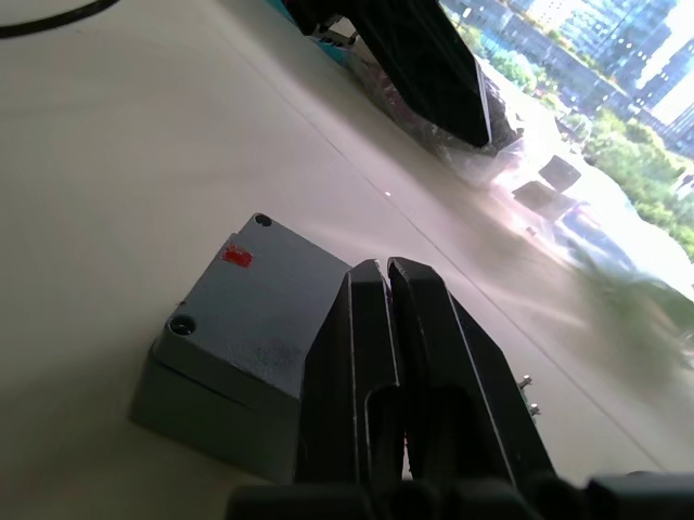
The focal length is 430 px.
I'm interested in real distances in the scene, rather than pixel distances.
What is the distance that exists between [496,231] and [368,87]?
25.9 cm

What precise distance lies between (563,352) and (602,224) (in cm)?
24.4

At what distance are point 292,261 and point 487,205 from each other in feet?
1.338

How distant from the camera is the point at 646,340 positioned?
43.1 cm

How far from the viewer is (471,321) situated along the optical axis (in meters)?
0.073

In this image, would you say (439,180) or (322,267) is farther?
(439,180)

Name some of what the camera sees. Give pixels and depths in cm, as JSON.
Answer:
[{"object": "lid", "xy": [260, 308], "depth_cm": 13.4}]

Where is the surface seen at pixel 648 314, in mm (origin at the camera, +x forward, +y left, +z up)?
(474, -340, -65)

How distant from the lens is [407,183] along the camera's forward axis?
42.8cm

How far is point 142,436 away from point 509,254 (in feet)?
1.257

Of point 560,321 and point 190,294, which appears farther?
point 560,321

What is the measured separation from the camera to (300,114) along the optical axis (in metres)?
0.408

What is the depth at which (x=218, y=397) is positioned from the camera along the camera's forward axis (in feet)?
0.410

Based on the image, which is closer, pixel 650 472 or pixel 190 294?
pixel 190 294

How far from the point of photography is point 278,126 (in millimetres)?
366

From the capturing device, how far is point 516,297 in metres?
0.363

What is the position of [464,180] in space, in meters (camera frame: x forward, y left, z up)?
(0.532, -0.146, 0.096)

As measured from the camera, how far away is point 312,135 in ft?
1.275
